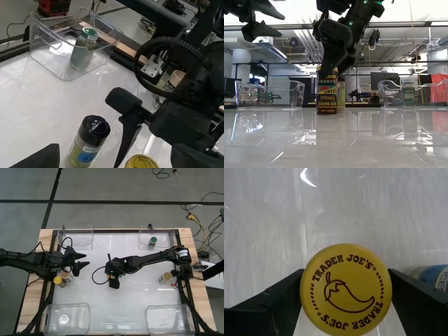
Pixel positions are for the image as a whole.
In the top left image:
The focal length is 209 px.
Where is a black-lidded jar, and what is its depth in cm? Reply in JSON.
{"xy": [87, 145], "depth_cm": 30.8}
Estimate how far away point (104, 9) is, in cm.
373.6
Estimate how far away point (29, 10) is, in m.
2.98
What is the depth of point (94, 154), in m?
0.33
